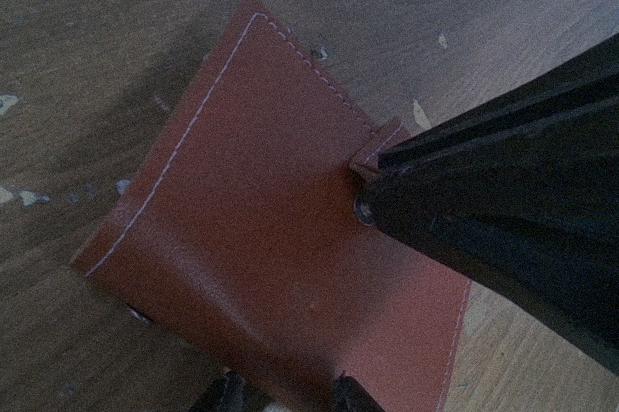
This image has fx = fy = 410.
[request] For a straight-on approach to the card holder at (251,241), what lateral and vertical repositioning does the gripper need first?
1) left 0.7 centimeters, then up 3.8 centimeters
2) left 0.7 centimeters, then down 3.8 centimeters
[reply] 1
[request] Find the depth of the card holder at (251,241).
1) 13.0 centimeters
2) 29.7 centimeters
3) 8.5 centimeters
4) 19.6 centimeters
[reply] 3
